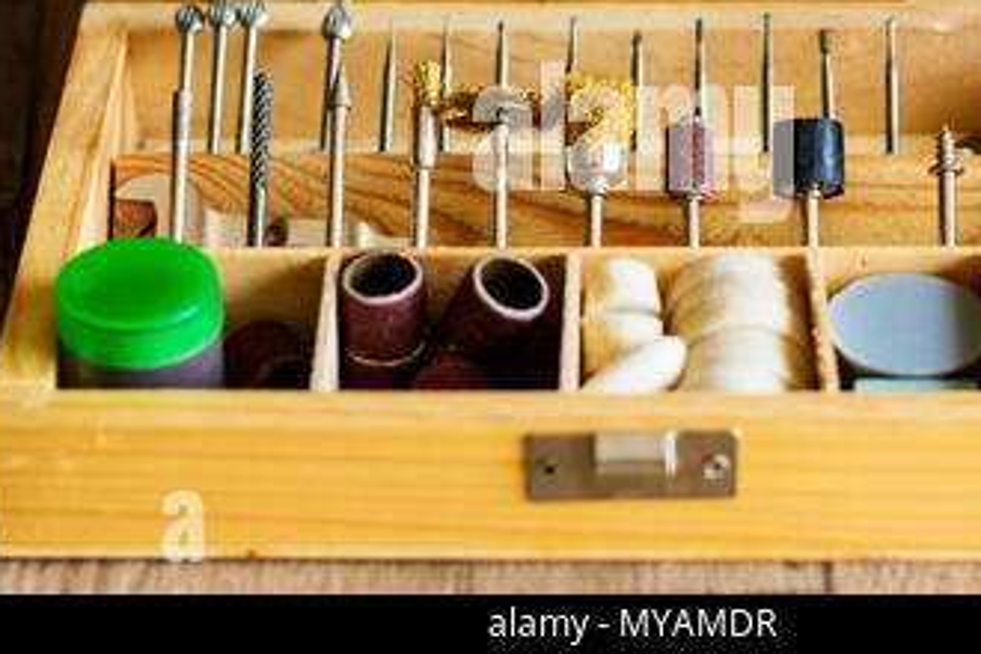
In this image, the depth of the green plastic cap is roughly 42.0 cm.
The camera sees the metal clasp plate at a depth of 41.7 cm.
The drill bit at x=182, y=117 lies at roughly 46.3 cm from the camera.
Of point x=132, y=328 and point x=497, y=66, the one farther from the camera is point x=497, y=66.
In camera coordinates, point x=557, y=46 has a depth of 50.4 cm.
Point x=194, y=221 appears at a camera distance of 47.7 cm.
The estimated distance from the drill bit at x=182, y=117 to the metal clasp plate at x=631, y=465 is 10.2 cm.
